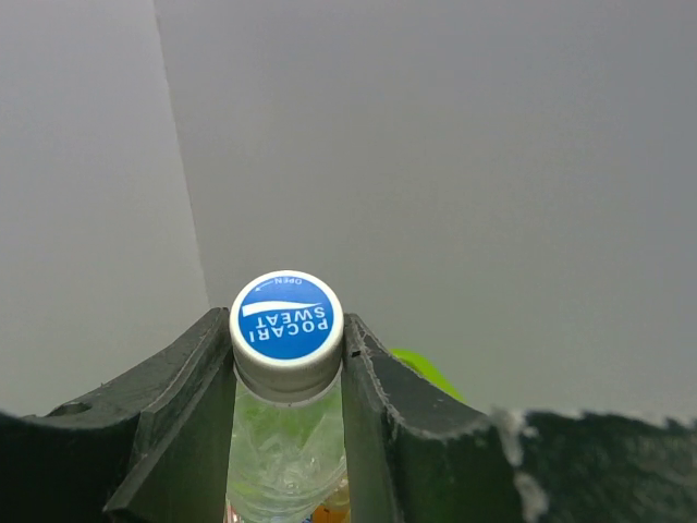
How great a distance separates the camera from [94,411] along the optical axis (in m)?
0.067

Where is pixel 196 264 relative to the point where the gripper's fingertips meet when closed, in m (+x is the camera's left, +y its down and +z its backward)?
(0.197, -0.015, -0.505)

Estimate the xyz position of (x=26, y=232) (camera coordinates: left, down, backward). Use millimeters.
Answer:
(280, -25, -383)

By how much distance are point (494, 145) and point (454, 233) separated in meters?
0.103

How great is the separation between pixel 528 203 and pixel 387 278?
17.9cm

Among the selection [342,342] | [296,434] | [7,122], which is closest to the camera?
[342,342]

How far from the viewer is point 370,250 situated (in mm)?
557

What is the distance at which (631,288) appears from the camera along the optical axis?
0.476 meters

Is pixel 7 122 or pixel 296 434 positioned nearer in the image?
pixel 296 434

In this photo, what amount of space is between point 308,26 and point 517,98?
21.4 cm

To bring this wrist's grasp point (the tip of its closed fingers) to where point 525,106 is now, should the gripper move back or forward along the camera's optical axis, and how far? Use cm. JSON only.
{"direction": "forward", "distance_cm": 27.8}

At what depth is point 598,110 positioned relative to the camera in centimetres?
40.8

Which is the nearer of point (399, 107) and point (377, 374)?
point (377, 374)

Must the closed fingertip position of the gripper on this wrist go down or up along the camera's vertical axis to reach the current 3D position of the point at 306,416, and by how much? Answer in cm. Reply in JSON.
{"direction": "down", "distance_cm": 3.2}

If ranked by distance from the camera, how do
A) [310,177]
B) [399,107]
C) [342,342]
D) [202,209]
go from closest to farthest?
[342,342]
[399,107]
[310,177]
[202,209]

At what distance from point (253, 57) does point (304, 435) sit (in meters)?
0.458

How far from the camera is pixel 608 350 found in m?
0.517

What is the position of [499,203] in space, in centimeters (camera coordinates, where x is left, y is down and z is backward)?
(-14.8, -5.7, -48.2)

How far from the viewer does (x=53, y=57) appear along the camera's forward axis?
40.7 cm

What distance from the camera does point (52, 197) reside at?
1.348 feet

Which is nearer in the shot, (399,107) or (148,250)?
(399,107)

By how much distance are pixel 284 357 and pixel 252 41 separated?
474 mm

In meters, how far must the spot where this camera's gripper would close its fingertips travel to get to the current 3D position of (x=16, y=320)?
0.348

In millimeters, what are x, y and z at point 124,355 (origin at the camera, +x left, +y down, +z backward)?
(253, 107, -508)

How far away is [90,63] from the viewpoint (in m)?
0.453

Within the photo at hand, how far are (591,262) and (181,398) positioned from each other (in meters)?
0.477

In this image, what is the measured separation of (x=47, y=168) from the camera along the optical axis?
40.5 cm
